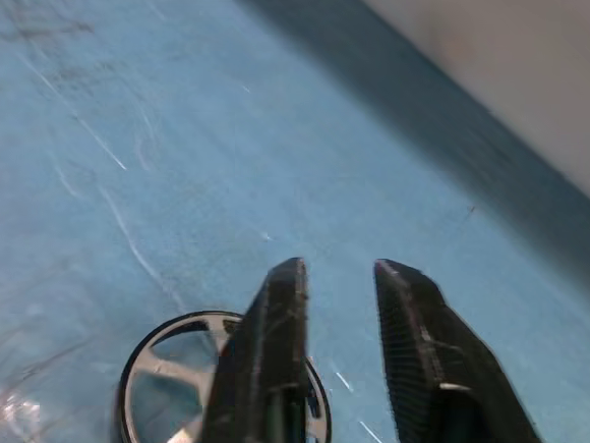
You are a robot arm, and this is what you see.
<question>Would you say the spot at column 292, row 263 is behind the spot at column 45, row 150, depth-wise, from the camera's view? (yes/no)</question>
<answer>No.</answer>
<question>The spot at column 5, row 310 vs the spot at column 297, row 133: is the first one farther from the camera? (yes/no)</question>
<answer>No.</answer>
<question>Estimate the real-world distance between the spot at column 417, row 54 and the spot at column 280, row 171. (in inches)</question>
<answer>12.5 inches.</answer>
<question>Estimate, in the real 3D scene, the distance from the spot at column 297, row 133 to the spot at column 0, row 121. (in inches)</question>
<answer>7.3 inches.</answer>
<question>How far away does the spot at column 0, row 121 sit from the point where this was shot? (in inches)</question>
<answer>8.3 inches.</answer>
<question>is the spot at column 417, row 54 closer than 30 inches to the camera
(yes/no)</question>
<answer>Yes.</answer>
